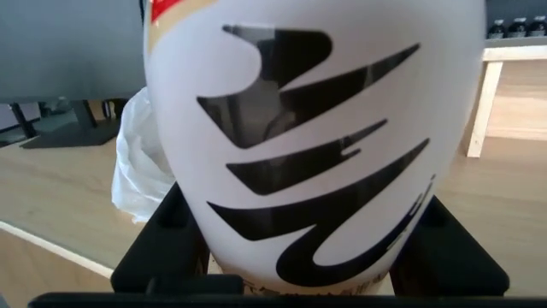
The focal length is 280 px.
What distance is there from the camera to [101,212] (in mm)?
448

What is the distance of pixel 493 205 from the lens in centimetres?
36.0

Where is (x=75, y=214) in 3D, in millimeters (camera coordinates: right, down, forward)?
(-323, 100, 453)

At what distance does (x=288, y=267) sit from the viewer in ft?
0.234

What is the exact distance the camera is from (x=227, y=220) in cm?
6.7

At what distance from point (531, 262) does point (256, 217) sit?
351 mm

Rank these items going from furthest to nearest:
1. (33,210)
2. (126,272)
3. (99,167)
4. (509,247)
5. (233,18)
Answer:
1. (99,167)
2. (33,210)
3. (509,247)
4. (126,272)
5. (233,18)

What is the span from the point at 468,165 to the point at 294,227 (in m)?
0.497

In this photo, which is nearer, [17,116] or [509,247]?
[509,247]

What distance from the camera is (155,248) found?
7.3 cm

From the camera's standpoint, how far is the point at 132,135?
0.482 metres

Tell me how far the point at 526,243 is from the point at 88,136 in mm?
948

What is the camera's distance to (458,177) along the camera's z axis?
42.7 centimetres

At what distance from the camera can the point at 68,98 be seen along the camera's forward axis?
80.1 centimetres

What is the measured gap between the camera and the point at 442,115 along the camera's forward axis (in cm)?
5.5

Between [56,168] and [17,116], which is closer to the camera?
[56,168]

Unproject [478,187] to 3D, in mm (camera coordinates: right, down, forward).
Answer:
(288, 49, 397)

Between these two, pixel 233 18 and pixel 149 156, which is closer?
pixel 233 18

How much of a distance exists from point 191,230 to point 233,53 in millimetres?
53

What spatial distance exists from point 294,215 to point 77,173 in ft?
2.265

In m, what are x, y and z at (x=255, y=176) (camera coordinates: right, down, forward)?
(-0.004, 0.005, 0.057)

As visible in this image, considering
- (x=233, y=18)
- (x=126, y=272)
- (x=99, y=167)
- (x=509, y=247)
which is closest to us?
(x=233, y=18)
